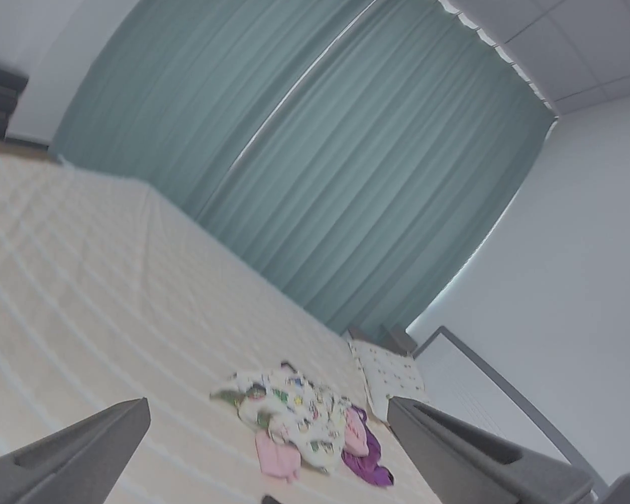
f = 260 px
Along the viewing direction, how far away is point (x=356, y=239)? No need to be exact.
Approx. 1786 millimetres.
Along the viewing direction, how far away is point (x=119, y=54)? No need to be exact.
Approx. 1443 millimetres.
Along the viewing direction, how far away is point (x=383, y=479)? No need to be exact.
Approx. 544 millimetres.
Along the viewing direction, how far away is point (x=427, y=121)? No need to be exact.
Approx. 1693 millimetres.
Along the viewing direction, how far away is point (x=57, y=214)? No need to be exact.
Approx. 509 millimetres.
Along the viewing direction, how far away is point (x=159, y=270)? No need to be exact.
Approx. 706 millimetres.
